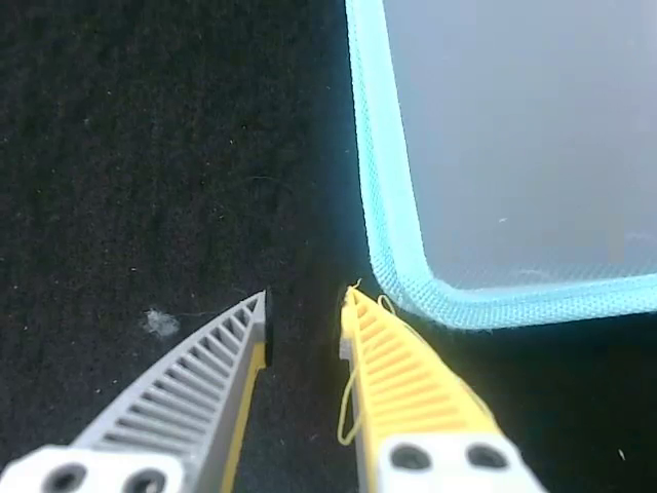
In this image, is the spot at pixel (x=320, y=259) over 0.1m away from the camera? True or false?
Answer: true
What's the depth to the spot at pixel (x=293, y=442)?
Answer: roughly 0.166m
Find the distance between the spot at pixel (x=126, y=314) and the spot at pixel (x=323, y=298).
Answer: roughly 0.083m
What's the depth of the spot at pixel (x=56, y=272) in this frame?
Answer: roughly 0.205m
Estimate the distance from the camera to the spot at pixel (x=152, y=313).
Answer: roughly 0.191m
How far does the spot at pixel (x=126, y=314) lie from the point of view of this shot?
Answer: roughly 0.193m
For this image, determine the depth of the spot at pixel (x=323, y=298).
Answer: roughly 0.182m
